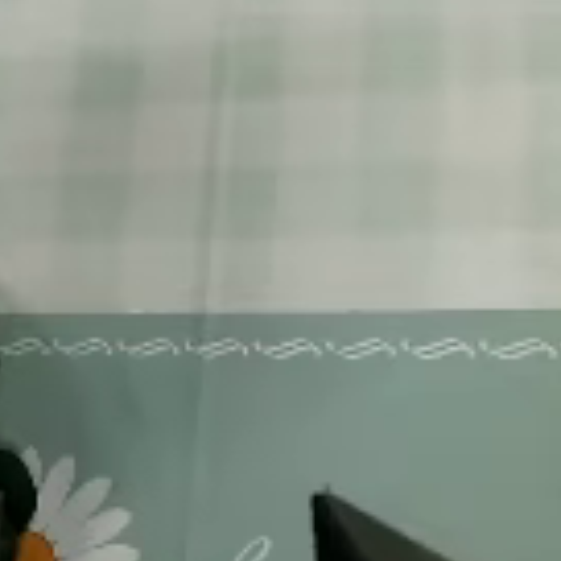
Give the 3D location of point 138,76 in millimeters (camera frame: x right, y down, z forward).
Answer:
(-79, -113, 524)

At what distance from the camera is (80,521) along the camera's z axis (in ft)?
1.485

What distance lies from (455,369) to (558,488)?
0.223 ft

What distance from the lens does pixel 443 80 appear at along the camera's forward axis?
1.628ft

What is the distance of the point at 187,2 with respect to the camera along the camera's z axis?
21.01 inches

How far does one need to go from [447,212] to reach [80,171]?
194 mm

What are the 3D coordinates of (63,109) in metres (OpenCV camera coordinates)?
(-0.121, -0.096, 0.525)

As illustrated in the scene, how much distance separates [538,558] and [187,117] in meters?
0.278

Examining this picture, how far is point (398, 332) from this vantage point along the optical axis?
18.23 inches

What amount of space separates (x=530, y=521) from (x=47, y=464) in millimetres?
229

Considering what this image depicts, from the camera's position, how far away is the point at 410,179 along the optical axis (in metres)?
0.483

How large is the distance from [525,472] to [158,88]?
0.272 meters

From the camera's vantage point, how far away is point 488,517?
42.8 cm

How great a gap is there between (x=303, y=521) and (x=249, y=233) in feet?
0.484

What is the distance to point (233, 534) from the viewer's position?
44.2 cm

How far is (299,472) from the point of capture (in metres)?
0.447

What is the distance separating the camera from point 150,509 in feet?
1.480

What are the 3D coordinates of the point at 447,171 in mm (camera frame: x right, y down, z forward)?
(80, -53, 482)
